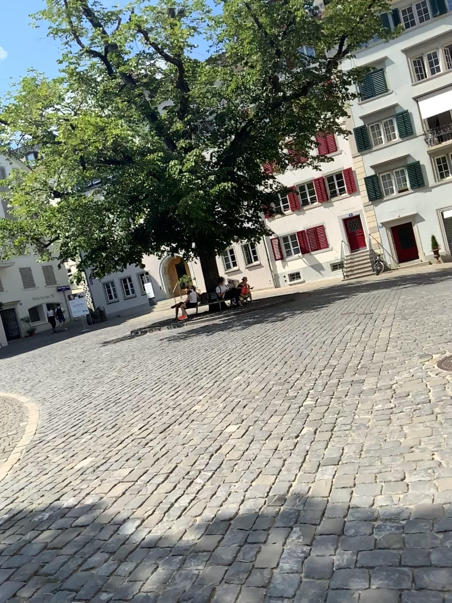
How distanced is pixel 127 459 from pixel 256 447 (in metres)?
1.17

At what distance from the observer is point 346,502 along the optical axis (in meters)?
2.79

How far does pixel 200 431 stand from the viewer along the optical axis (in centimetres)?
461

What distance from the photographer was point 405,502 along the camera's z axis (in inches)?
105

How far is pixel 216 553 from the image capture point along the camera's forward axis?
259 centimetres

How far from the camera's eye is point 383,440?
11.4 ft

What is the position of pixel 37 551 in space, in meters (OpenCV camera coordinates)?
(-1.13, 1.50, 3.01)

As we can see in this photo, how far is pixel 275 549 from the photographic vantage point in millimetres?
2500

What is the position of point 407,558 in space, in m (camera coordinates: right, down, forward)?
(0.79, 1.13, 2.19)

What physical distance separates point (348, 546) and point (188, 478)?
1.51m

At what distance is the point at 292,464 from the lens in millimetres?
3443

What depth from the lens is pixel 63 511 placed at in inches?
136

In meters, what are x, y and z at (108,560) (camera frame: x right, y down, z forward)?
(-0.65, 1.43, 2.76)

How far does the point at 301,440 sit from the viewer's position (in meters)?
3.82
